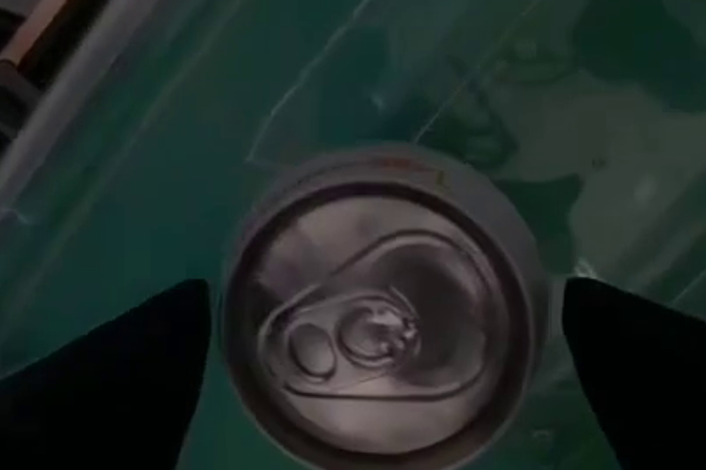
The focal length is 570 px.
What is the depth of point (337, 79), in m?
0.220
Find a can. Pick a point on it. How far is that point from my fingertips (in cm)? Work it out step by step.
Where the fingertips would meet: at (383, 307), depth ~ 11.0 cm
Can: at (386, 300), depth ~ 9.9 cm
Ahead = object depth - fingertip depth = 9.9 - 11.0 = -1.1 cm
Right of the fingertips ~ 0.0 cm
Down from the fingertips ~ -0.3 cm
Straight-line distance = sqrt(ahead**2 + right**2 + down**2) = sqrt((-1.1)**2 + 0.0**2 + (-0.3)**2) = 1.1 cm
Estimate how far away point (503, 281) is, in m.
0.098
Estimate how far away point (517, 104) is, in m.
0.211
